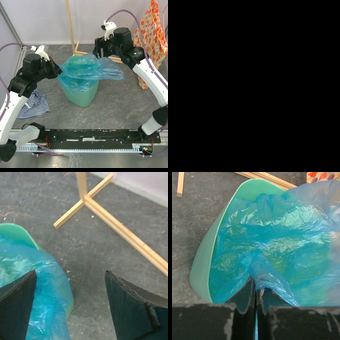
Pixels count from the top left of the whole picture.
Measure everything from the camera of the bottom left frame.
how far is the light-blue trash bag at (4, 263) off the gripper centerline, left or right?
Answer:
Left 8.9 cm
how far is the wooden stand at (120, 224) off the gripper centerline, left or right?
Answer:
Right 14.5 cm
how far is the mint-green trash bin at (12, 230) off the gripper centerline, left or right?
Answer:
Left 10.0 cm
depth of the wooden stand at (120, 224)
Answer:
About 44.8 cm
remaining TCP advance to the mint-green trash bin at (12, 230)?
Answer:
About 11.3 cm
